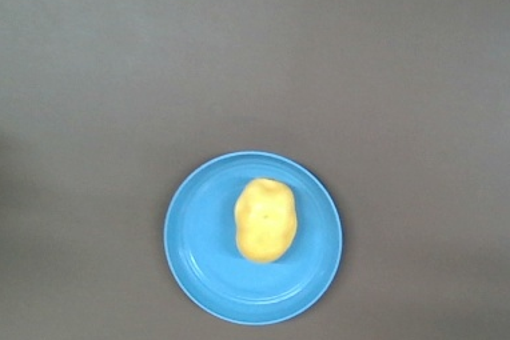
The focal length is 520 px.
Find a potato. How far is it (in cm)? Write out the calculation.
Pixel: (266, 222)
Opposite edges: (265, 178), (265, 262)
Size in the image = 262 - 178 = 84 px
True size ≈ 9.0 cm
Distance from the camera = focal length · true size / size in the image = 520 · 9.0 / 84 = 55.7 cm
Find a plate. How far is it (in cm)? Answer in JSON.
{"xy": [203, 262], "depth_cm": 59.8}
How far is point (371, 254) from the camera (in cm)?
59.8
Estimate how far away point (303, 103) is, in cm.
57.1
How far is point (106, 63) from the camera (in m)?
0.57
